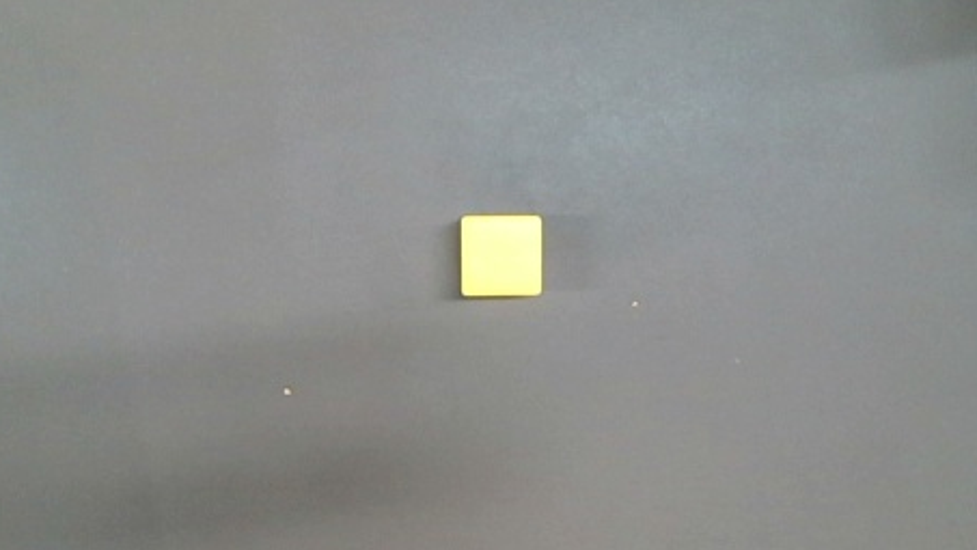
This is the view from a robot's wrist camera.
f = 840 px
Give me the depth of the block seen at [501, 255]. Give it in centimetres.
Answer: approx. 51.8 centimeters
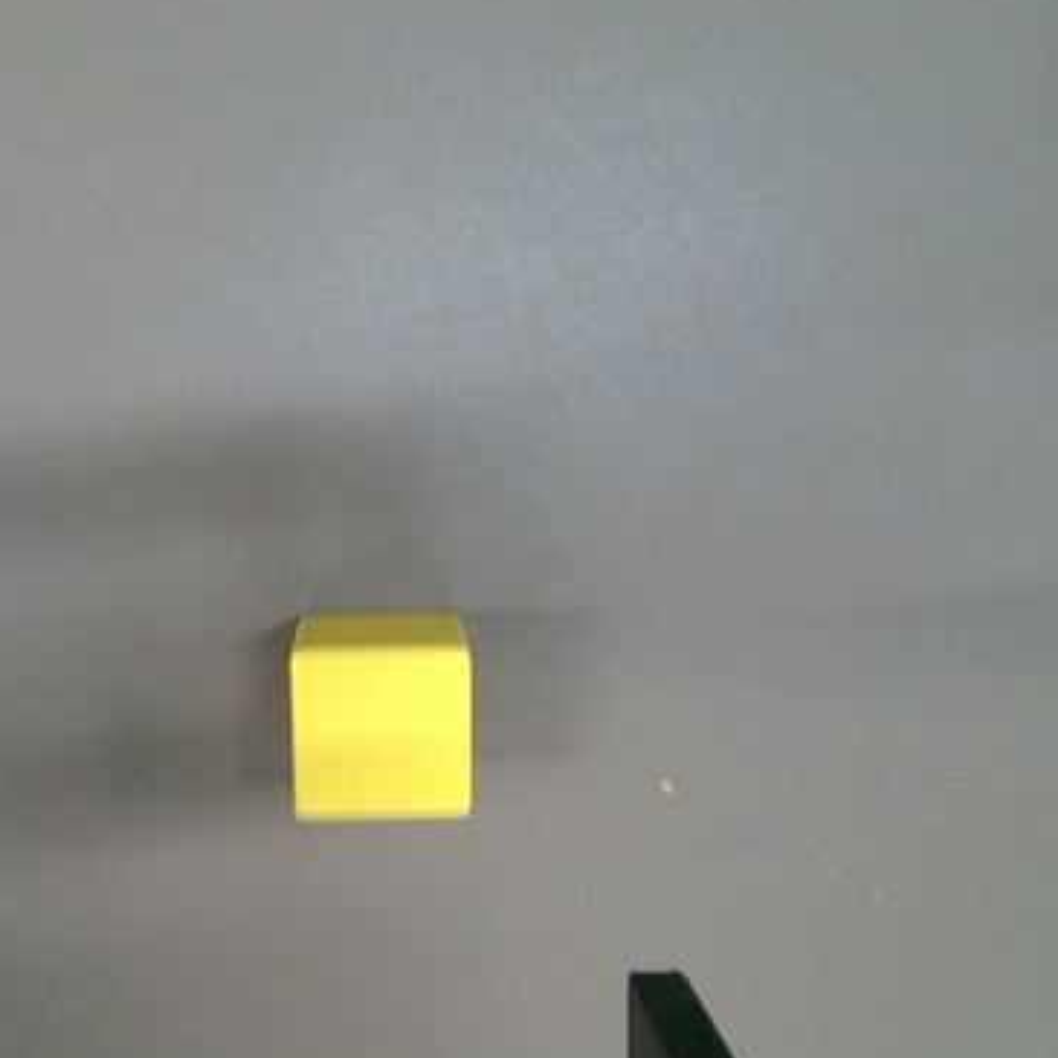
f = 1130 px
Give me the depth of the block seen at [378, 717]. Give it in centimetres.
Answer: approx. 31.0 centimeters
